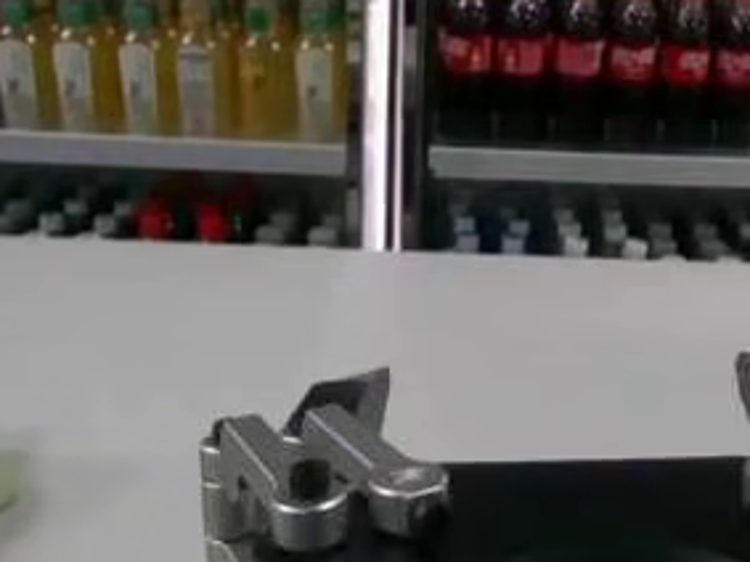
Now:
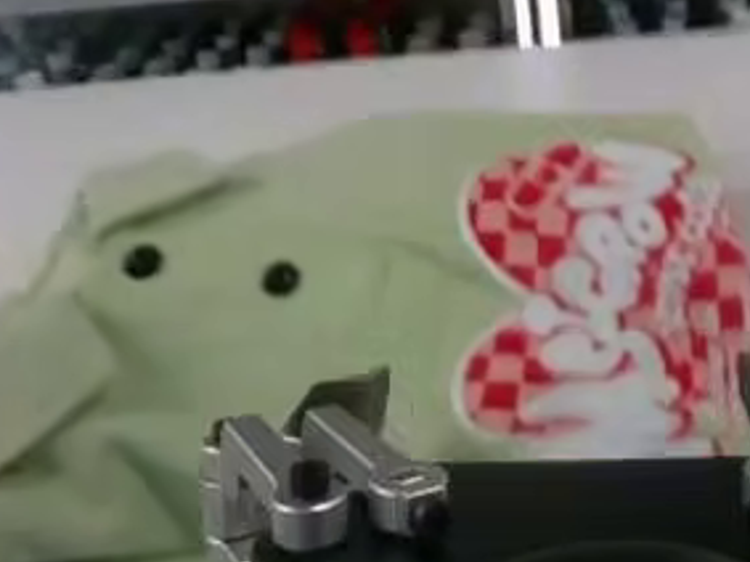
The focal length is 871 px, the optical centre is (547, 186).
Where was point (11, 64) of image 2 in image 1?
out of view
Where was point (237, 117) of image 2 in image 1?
[45, 283]
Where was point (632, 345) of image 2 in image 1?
hidden
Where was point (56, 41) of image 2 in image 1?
out of view
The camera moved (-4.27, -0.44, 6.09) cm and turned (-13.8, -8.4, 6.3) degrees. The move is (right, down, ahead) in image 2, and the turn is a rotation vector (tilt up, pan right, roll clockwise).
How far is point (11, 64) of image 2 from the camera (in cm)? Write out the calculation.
Match in image 1: out of view, so can't triangulate
Estimated depth ~ 118.4 cm
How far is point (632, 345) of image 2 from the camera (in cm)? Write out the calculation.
Match in image 1: hidden, so can't triangulate
Estimated depth ~ 27.2 cm
